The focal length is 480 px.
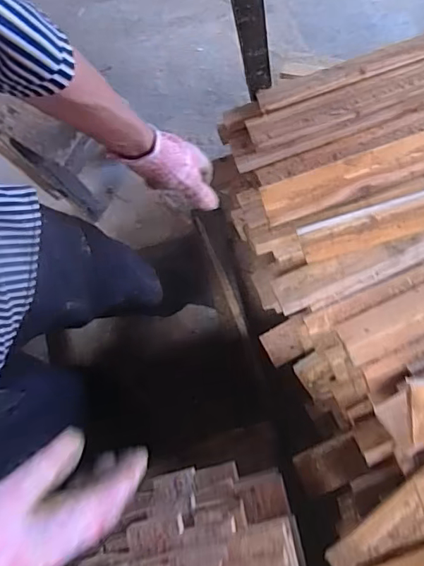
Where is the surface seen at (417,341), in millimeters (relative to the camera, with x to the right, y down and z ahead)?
(290, 80, 655)

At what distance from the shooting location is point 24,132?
2.883ft

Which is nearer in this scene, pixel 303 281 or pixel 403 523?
pixel 403 523

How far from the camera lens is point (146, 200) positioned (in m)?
1.318

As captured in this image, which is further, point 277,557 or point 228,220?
point 228,220

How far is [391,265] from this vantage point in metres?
0.700

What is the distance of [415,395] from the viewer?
51.1 cm

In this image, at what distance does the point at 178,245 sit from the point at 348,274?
22.67 inches

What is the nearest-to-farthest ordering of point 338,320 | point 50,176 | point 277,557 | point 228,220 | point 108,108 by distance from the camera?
point 108,108, point 277,557, point 338,320, point 50,176, point 228,220

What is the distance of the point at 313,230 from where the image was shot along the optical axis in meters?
0.711

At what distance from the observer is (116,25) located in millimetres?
1363

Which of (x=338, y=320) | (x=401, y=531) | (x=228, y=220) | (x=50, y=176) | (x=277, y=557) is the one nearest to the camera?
(x=277, y=557)

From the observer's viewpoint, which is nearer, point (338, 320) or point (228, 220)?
point (338, 320)

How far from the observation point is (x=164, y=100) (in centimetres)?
132.2

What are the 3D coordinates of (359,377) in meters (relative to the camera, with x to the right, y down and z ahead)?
(0.215, 0.131, 0.690)

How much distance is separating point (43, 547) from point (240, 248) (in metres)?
0.893

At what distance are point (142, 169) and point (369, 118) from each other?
0.392 m

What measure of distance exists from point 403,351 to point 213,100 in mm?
940

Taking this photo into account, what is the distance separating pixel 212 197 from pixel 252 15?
0.241 metres

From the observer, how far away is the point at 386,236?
71.2cm

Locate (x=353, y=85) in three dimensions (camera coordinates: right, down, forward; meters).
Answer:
(0.229, -0.323, 0.718)

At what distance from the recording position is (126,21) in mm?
1368

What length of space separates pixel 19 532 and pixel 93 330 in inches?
34.88
